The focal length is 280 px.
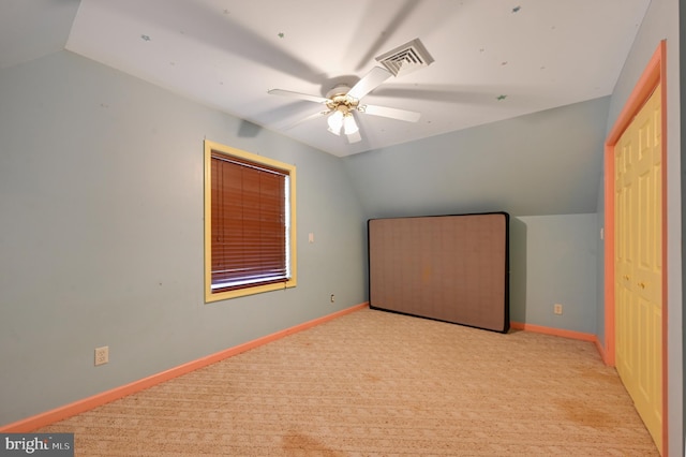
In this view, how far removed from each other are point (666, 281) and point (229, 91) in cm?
297

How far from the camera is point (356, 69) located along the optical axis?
2.00m

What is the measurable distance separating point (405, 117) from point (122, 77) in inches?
84.9

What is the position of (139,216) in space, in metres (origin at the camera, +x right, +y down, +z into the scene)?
(-1.58, -0.10, 2.17)

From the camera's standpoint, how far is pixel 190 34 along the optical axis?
1.68m

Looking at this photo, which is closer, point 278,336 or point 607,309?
point 607,309

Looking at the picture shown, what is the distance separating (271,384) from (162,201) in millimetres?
1733

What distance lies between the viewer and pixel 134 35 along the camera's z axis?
170cm

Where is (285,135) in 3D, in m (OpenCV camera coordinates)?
(-0.68, -1.10, 3.32)

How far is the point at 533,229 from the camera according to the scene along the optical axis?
3473mm

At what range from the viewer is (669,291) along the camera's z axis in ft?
4.00

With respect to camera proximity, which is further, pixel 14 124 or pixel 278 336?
pixel 278 336

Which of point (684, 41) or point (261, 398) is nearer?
point (684, 41)

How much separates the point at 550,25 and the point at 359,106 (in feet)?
4.06

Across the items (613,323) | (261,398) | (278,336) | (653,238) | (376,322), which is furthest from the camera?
(376,322)

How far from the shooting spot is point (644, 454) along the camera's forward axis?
4.77 ft

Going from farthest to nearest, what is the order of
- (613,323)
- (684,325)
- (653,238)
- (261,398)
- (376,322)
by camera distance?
1. (376,322)
2. (613,323)
3. (261,398)
4. (653,238)
5. (684,325)

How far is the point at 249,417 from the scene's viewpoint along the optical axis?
181cm

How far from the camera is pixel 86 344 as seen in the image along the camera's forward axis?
1.90m

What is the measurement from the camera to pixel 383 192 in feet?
13.9

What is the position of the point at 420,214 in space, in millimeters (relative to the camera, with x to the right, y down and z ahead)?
(1178, -219, 4230)

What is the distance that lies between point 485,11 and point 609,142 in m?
1.77

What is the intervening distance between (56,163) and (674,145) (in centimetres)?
330
